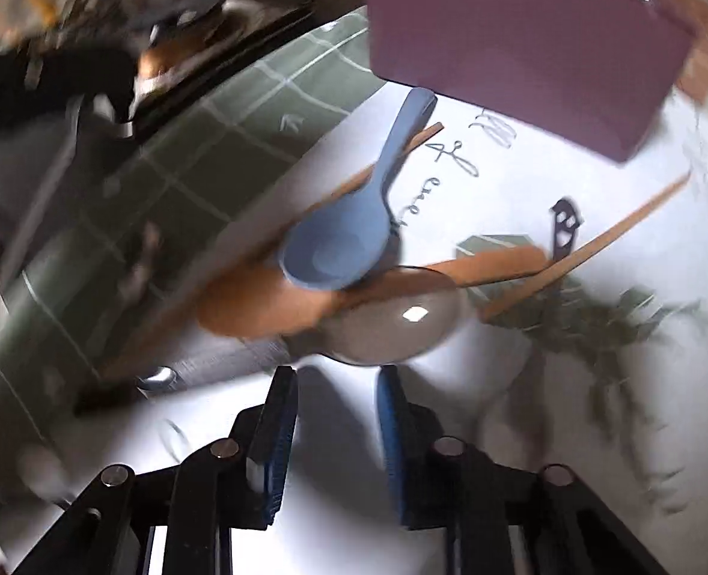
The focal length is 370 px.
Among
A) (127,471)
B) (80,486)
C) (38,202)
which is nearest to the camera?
(127,471)

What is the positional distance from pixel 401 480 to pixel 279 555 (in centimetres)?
6.8

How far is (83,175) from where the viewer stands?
185 mm

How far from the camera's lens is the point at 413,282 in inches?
5.66

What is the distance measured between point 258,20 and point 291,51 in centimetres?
9.1

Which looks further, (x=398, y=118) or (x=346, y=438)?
(x=398, y=118)

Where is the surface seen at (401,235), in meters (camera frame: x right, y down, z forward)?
(0.020, -0.022, 0.156)

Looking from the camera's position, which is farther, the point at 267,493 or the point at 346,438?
the point at 346,438

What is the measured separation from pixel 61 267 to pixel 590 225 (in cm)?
26.9

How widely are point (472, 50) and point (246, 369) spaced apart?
0.638 feet

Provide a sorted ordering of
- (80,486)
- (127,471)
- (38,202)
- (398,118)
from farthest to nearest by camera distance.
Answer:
(398,118) → (80,486) → (38,202) → (127,471)

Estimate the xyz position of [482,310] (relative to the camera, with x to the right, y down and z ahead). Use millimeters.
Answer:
(50, 9, 139)

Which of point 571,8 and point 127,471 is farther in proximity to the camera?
point 571,8

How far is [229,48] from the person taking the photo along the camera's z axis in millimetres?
221

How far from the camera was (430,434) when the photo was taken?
0.088 meters

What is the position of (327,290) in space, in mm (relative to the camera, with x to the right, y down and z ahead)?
(-10, 1, 142)

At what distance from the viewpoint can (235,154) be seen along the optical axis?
181 millimetres

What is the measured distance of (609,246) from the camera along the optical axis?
0.150 meters

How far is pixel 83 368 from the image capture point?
13.3 cm

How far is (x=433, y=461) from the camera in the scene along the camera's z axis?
0.077 metres

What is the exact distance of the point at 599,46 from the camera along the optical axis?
0.122m

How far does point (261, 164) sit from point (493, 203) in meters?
0.117
